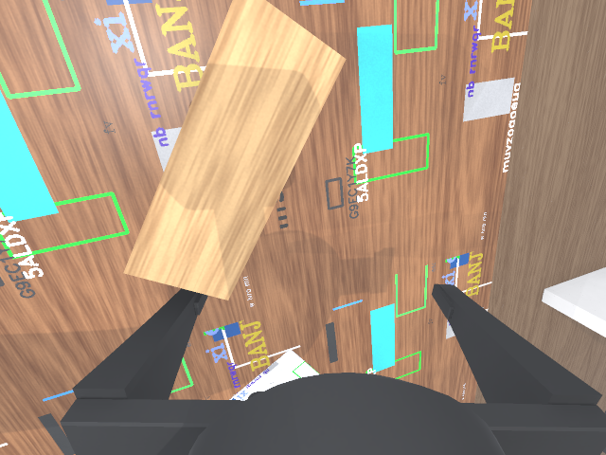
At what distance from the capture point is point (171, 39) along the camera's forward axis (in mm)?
113

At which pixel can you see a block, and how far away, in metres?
(234, 150), 0.084 metres

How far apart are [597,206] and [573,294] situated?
359 mm

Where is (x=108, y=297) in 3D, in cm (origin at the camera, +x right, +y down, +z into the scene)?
(-8.9, 3.2, 13.9)

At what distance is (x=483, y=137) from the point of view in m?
0.169

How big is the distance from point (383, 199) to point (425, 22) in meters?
0.083

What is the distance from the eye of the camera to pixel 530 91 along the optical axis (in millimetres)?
909

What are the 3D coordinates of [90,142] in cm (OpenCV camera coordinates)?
(-8.1, -3.2, 11.6)

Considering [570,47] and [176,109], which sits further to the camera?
[570,47]

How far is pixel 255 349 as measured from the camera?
0.570 feet

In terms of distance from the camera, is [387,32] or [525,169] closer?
[387,32]

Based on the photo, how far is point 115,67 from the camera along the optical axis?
0.363 feet

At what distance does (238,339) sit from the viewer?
0.551 ft

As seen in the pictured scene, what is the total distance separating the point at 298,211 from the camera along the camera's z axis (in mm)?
152

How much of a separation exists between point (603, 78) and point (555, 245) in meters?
0.592

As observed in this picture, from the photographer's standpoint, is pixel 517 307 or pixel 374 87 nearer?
pixel 374 87

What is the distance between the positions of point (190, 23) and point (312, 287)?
13.2cm

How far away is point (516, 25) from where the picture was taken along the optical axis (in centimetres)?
15.2
